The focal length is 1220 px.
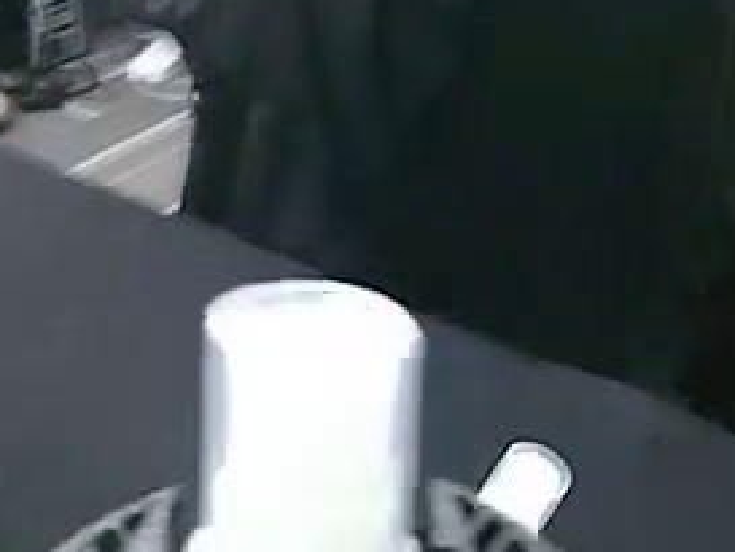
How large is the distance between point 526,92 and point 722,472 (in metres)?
0.31

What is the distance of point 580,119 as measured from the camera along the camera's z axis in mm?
735

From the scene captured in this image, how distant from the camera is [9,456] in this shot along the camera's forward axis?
48.5 cm

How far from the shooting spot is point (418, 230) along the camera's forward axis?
2.675 ft

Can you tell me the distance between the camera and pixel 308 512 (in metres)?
0.11

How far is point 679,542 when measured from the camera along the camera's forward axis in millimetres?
461

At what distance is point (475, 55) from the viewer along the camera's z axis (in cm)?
73.1

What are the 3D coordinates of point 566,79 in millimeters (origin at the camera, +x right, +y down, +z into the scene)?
(116, -115, 724)

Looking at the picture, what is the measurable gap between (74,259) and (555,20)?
0.30 m

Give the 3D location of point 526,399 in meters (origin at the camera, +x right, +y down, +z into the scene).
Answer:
(0.067, 0.053, 0.520)

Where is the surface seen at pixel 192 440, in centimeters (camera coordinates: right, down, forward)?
(-7.2, 6.7, 49.6)

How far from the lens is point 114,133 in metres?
2.54

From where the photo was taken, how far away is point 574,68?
28.22 inches

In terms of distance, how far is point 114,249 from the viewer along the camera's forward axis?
600 millimetres
